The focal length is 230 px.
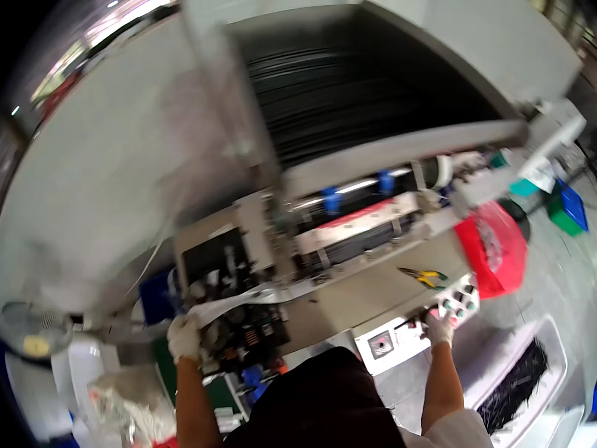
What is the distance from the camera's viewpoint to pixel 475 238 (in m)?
0.550

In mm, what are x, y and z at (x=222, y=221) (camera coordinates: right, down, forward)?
(-239, -9, 695)

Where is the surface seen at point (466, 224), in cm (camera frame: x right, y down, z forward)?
(52.0, -0.5, 57.6)

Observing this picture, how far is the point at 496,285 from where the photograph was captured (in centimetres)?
48.1

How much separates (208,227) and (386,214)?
0.546 m

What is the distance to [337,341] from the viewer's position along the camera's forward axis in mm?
1012

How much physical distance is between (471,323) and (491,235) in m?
0.543

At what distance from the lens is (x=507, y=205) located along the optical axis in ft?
3.577

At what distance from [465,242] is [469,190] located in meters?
0.190

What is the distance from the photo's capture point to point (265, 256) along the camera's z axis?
1.689 ft

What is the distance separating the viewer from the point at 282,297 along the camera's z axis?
559 millimetres

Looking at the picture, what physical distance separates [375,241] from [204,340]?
1.569ft

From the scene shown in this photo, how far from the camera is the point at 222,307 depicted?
0.494 m

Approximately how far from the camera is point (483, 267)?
20.51 inches

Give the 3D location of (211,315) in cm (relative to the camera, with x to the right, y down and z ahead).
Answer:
(-20.9, 20.7, 47.9)

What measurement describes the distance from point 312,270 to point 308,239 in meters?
0.099

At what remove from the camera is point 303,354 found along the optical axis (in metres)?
1.043

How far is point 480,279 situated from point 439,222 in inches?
9.81
